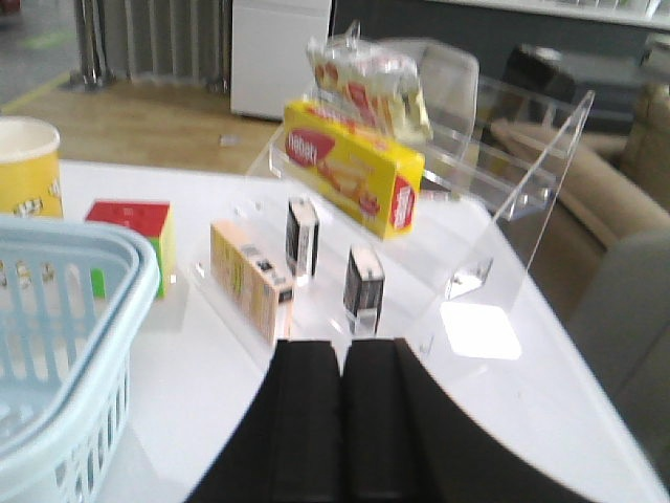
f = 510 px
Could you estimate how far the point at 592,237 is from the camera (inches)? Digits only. 46.5
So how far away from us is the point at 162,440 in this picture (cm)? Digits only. 46.2
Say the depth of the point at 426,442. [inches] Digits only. 3.0
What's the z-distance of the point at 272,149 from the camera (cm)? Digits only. 62.6
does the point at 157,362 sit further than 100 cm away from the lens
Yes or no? No.
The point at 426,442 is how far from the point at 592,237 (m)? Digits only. 1.245
